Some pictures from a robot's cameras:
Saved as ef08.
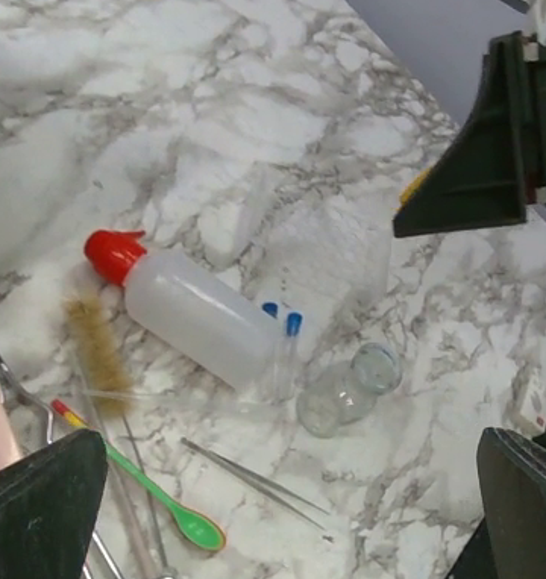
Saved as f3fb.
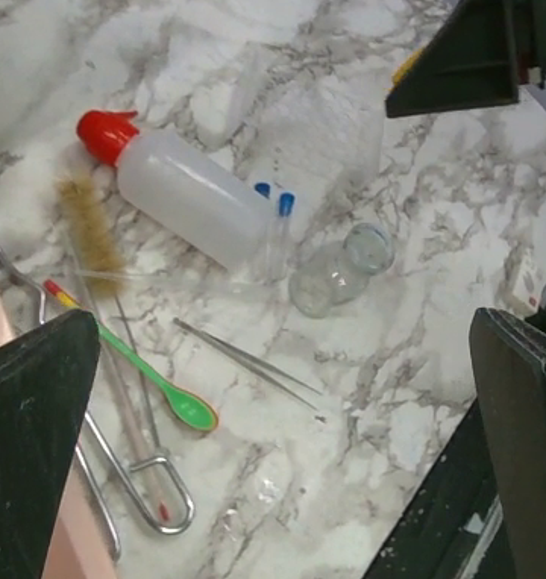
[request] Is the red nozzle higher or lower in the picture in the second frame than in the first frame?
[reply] Higher
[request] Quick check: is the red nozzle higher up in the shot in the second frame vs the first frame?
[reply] Yes
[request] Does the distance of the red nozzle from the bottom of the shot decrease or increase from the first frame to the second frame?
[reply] Increase
